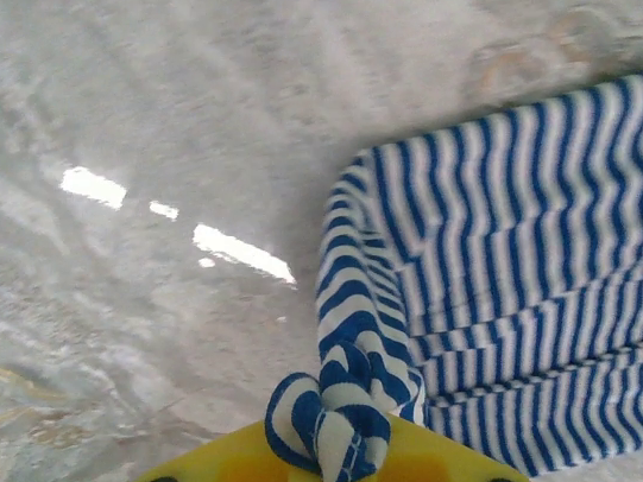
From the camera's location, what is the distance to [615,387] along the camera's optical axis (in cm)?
21.9

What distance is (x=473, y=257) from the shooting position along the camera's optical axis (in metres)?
0.18

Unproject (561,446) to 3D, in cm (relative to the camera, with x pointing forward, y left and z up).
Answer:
(22.4, -11.9, -10.2)

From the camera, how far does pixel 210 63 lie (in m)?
0.14

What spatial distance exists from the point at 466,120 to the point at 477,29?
29 mm

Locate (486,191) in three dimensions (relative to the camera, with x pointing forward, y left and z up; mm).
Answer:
(167, -59, 18)

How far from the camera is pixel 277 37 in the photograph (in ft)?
0.46

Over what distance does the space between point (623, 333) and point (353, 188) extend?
147 millimetres

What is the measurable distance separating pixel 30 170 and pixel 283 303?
9.9cm

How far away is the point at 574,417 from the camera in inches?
8.73

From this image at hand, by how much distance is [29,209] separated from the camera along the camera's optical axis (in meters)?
0.15

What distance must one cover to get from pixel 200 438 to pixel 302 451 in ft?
0.57

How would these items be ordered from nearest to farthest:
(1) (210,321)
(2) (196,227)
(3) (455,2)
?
(3) (455,2), (2) (196,227), (1) (210,321)

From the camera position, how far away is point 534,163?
16.5cm

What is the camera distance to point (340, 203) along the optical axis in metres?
0.16

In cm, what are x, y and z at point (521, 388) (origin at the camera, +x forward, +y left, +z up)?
(21.0, -9.2, -6.8)

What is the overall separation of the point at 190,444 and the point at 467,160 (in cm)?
18.0

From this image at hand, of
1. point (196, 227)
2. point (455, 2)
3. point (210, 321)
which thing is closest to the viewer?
point (455, 2)

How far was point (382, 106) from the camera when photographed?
6.06 inches

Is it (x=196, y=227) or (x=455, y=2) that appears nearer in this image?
(x=455, y=2)

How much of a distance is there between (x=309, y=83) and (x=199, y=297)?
0.295 feet

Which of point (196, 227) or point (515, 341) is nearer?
point (196, 227)
